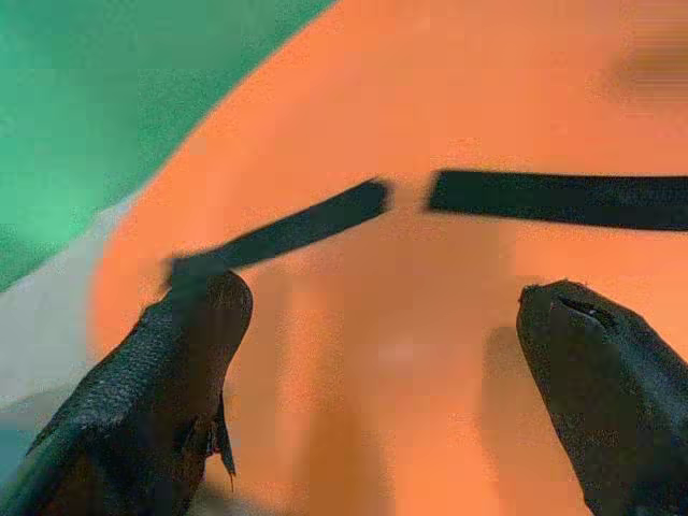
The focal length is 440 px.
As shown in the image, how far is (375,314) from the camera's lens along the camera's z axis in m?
0.133

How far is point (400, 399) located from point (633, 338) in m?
0.059

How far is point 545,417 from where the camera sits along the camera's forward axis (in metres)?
0.095

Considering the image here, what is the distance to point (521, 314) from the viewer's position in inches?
3.89

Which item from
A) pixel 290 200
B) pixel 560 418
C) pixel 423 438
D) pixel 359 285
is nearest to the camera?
pixel 560 418

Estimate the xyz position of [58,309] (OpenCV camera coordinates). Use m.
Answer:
(-0.159, 0.029, 0.240)

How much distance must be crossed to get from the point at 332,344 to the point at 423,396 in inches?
1.32

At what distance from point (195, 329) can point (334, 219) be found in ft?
0.305

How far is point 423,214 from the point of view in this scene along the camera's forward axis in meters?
0.147

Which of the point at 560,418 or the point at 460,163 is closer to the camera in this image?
the point at 560,418

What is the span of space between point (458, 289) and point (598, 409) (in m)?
0.057

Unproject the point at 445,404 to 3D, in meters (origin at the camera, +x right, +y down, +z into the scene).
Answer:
(0.024, 0.036, 0.107)

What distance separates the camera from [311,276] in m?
0.154

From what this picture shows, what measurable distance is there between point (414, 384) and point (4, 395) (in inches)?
8.95

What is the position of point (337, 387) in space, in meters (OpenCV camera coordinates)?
(-0.003, 0.037, 0.123)

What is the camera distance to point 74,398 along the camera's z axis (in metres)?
0.060

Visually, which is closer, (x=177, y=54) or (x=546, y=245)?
(x=546, y=245)

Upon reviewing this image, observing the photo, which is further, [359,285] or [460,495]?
[359,285]

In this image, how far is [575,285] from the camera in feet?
0.299

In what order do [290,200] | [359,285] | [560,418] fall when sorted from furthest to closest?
1. [290,200]
2. [359,285]
3. [560,418]

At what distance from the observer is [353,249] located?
0.152 m

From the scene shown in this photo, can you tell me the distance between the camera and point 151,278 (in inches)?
7.31

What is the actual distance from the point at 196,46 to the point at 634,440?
23.4 cm
